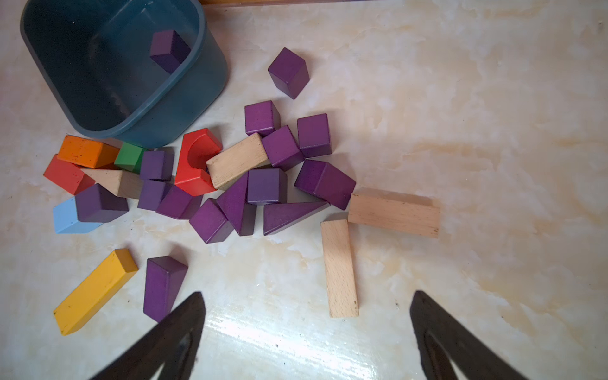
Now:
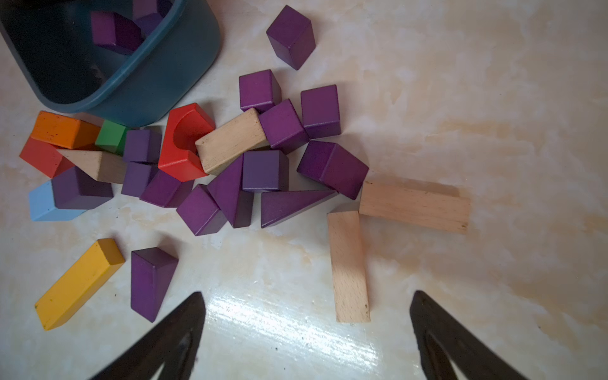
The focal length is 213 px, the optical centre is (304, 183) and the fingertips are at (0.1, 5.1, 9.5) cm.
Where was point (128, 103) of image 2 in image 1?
[147, 129]
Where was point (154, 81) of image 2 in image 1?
[171, 111]
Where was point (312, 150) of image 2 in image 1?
[307, 168]
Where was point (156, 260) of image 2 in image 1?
[170, 267]
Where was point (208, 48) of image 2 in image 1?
[217, 81]
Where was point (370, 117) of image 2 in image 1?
[356, 139]
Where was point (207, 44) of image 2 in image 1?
[217, 78]
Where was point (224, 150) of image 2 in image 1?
[231, 169]
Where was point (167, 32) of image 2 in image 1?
[185, 72]
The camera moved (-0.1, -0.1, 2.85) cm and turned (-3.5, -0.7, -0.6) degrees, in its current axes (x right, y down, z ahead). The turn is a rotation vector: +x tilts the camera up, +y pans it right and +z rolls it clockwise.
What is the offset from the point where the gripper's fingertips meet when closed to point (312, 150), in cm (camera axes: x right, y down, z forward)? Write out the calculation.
In image 1: (307, 168)
Lens distortion: small
Without the rotation = (307, 168) rotated by (3.5, 0.7, 0.6) degrees = (310, 155)
Shift in y = 155 - 150 = 5 px, too small to triangulate
Depth by eye: about 18.0 cm
Right of the camera: about 0.6 cm
Down from the camera: about -2.6 cm
From the fingertips = (right, down, depth) - fingertips = (0.6, -2.6, 18.0) - (0.1, 5.1, 9.5) = (0.5, -7.7, 8.5) cm
Would the fingertips close on that exact spot? no
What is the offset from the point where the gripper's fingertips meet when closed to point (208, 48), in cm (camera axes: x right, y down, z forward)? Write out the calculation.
In image 1: (217, 81)
Lens distortion: small
Without the rotation = (217, 81) rotated by (3.5, 0.7, 0.6) degrees = (218, 64)
Shift in y = 64 - 48 = 16 px
Pixels from centre = 64 - 183 = -119 px
Depth = (focal length * move down - pixels from centre * move ahead) / shift = (213 * (-0.1) - (-119) * 2.85) / 16 = (-21.3 - (-339.15)) / 16 = 317.85 / 16 = 19.9 cm
Right of the camera: about -9.1 cm
Down from the camera: about -11.8 cm
From the fingertips = (right, down, depth) - fingertips = (-9.1, -11.8, 19.9) - (0.1, 5.1, 9.5) = (-9.2, -16.9, 10.4) cm
Would the fingertips close on that exact spot? no
